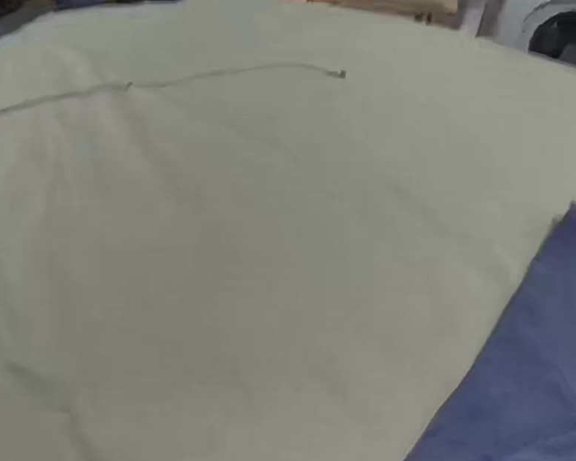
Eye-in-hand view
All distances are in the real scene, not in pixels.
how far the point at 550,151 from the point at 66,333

532 millimeters.

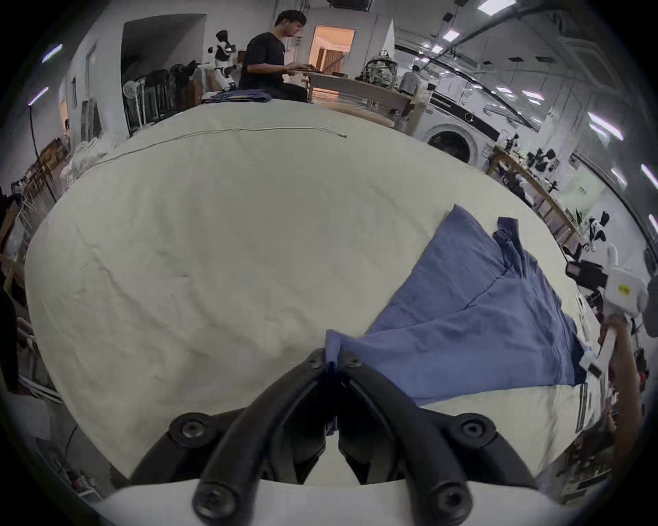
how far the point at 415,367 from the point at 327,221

193 millimeters.

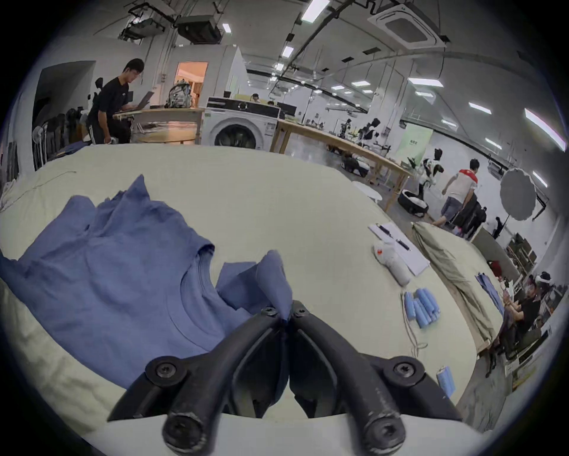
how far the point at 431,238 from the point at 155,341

1551 millimeters.

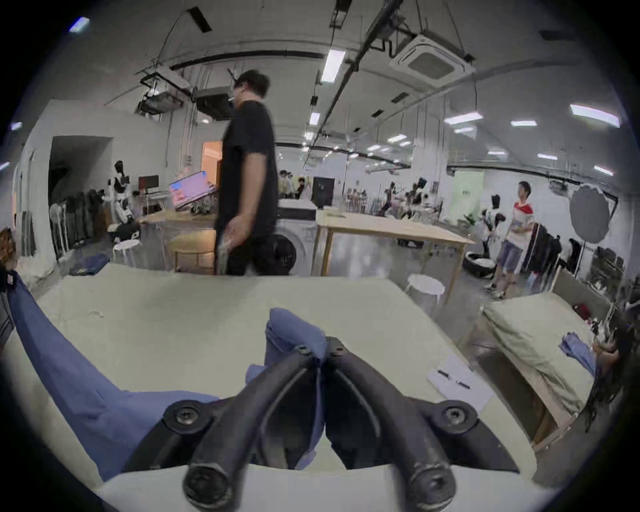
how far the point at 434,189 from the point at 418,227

4918 millimeters.

